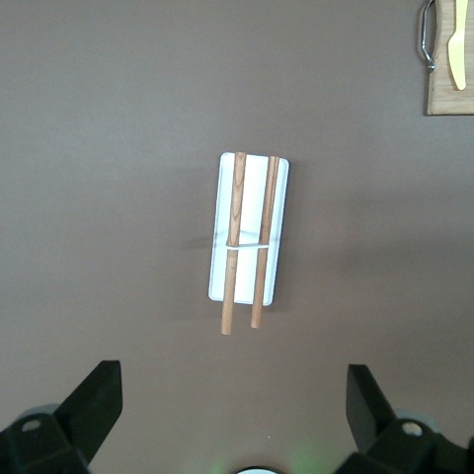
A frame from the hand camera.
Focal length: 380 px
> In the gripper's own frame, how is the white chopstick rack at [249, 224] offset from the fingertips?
Left: 0.4 cm, then up: 5.2 cm, then forward: 38.8 cm.
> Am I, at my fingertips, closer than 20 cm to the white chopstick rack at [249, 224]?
No.
